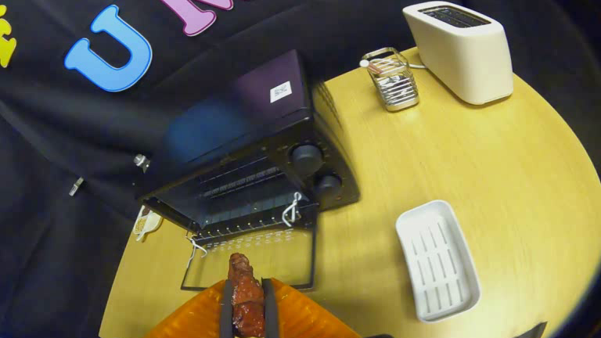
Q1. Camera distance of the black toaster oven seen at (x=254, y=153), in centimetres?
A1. Close to 28.4 centimetres.

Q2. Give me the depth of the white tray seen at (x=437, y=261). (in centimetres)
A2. The white tray seen at (x=437, y=261) sits about 24.7 centimetres away.

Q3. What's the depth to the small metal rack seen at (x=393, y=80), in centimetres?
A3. The depth is 44.5 centimetres.

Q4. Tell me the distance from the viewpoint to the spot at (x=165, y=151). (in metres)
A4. Its depth is about 0.397 metres.

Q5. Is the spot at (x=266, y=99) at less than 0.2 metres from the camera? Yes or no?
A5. No.

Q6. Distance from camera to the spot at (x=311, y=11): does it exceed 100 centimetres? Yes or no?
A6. No.

